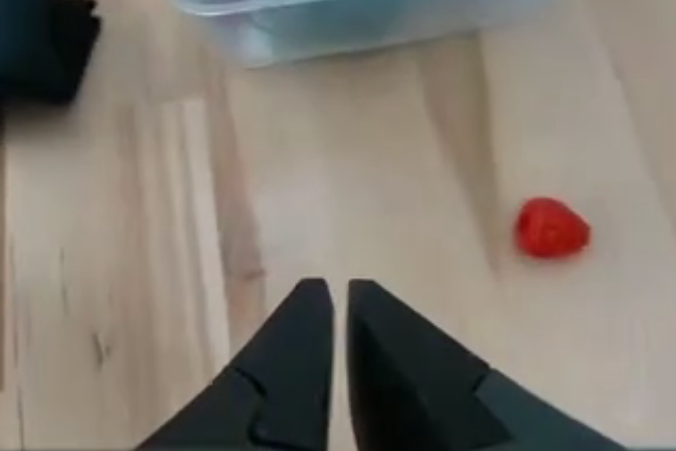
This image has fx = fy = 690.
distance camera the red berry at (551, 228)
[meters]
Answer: 0.260
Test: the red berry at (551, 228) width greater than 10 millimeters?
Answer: yes
